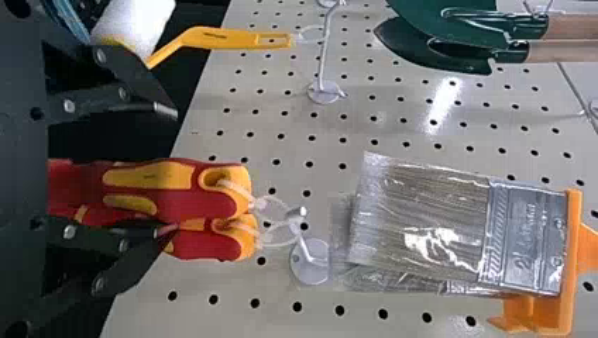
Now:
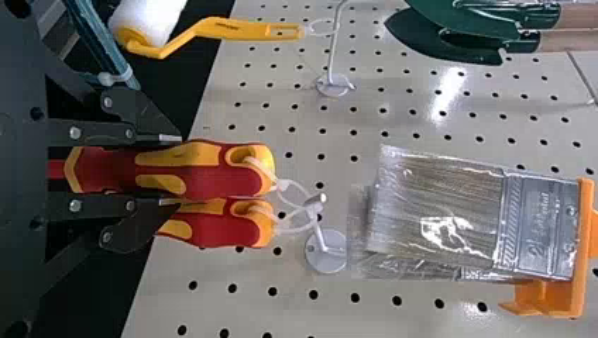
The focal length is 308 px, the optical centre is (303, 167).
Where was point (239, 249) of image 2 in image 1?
[221, 260]
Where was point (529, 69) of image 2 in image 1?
[520, 80]
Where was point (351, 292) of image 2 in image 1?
[336, 304]
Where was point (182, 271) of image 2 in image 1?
[162, 280]
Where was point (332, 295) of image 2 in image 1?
[316, 307]
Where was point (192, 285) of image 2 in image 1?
[172, 295]
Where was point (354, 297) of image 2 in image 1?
[339, 310]
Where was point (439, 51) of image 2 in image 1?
[428, 60]
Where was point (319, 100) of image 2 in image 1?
[309, 107]
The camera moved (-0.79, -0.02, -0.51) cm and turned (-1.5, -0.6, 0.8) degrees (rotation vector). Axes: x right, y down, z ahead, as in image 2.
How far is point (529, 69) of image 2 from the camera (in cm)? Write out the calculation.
Match in image 1: (520, 80)
Lens distortion: small
Without the rotation = (520, 80) rotated by (1.5, 0.6, -0.8) degrees = (525, 67)
Disparity in x = 525 - 529 = -4 px, too small to triangulate
Estimated depth ≈ 32.9 cm
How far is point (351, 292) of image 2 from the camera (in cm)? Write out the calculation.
Match in image 1: (336, 304)
Lens distortion: small
Without the rotation = (336, 304) rotated by (1.5, 0.6, -0.8) degrees = (341, 294)
Disparity in x = 341 - 351 = -10 px
Pixels from centre = 341 - 303 = 38 px
Depth = (focal length · move right - pixels from centre · move ahead) / disparity = (308 · (-0.79) - 38 · (-0.51)) / (-10) = (-243.32 - (-19.38)) / (-10) = -223.94 / (-10) = 22.4 cm
